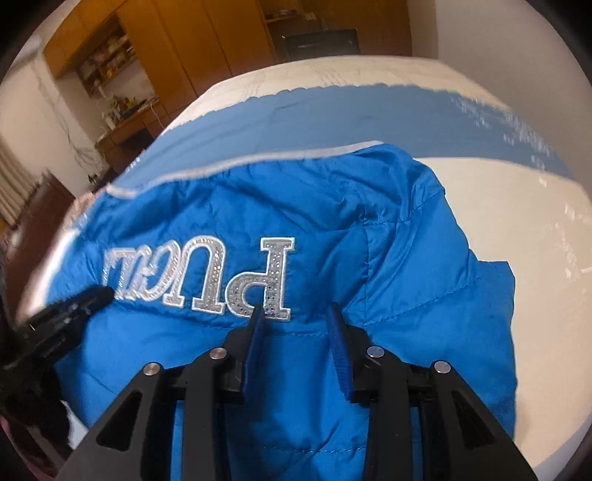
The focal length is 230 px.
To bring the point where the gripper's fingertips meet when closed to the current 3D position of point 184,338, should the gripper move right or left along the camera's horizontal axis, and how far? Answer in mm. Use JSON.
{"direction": "left", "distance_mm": 70}

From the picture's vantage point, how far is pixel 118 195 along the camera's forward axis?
223mm

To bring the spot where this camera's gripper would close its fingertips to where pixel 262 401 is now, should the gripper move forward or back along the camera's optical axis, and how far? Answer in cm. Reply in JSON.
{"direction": "back", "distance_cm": 4.0}

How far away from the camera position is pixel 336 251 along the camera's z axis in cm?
13.2

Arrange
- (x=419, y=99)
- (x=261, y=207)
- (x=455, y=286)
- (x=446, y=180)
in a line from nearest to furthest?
(x=455, y=286), (x=261, y=207), (x=446, y=180), (x=419, y=99)

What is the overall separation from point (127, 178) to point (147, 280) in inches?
15.35

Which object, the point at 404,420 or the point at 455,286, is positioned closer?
the point at 404,420

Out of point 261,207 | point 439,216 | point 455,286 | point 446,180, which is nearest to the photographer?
point 455,286

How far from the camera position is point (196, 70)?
1.267 m

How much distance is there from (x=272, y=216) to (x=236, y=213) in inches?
1.17

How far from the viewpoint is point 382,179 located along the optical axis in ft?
0.470

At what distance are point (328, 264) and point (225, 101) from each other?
1.883ft

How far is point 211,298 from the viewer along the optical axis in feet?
0.436

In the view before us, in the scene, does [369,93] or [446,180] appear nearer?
[446,180]

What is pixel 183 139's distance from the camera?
397 millimetres

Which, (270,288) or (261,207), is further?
(261,207)

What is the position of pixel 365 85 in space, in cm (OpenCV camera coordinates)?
(14.6, -35.3, 37.3)

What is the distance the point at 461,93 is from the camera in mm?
322

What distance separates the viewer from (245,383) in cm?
6.6

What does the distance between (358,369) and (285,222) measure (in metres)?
0.106

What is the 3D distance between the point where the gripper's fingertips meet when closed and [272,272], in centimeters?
2.9

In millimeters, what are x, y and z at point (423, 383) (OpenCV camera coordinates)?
(45, 47, 61)

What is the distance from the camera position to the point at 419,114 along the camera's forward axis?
0.276m

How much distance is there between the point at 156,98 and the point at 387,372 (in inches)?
98.64

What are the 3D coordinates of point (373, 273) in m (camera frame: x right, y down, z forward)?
(0.044, 0.013, 0.125)

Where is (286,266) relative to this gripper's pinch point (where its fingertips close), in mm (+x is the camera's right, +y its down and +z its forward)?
(-7, -27, 2)

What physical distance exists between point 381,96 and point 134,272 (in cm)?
46.1
